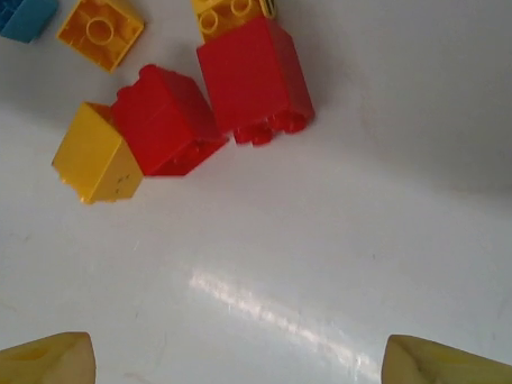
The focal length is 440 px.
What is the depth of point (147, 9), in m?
0.228
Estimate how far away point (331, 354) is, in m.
0.193
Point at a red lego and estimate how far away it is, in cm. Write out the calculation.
Position in the image: (261, 99)
Endpoints: (238, 28), (272, 139)
Apparent size = √((272 − 238)² + (139 − 28)²) = 116 px
Physical size ≈ 4.7 cm
Depth = focal length × physical size / apparent size = 440 × 4.7 / 116 = 17.8 cm
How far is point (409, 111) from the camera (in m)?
0.173
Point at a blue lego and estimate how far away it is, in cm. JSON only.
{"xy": [18, 0], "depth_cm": 25.2}
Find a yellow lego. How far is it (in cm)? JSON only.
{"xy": [103, 26], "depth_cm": 22.1}
